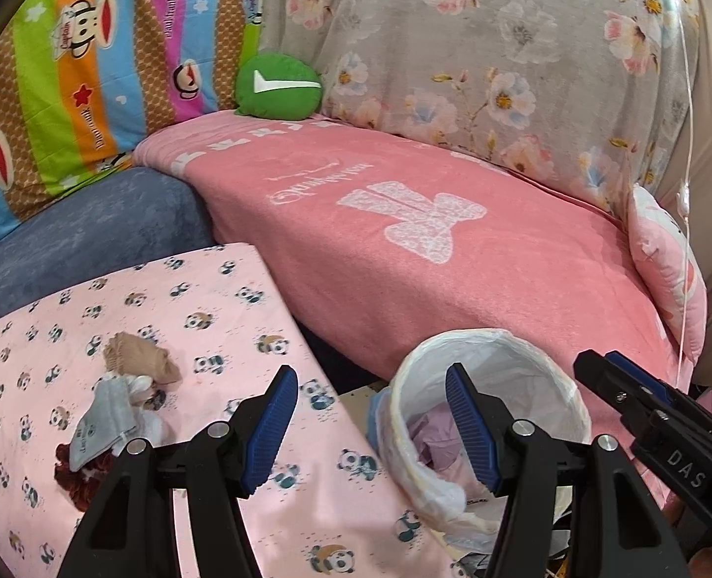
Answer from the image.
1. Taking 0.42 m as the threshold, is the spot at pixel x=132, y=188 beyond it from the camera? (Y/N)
Y
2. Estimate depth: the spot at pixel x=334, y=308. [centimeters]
50.4 cm
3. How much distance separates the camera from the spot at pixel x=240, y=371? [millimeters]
291 mm
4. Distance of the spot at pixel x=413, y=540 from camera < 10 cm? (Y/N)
N
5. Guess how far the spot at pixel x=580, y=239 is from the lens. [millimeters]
544 mm
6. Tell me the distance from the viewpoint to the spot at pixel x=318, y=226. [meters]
0.454 m
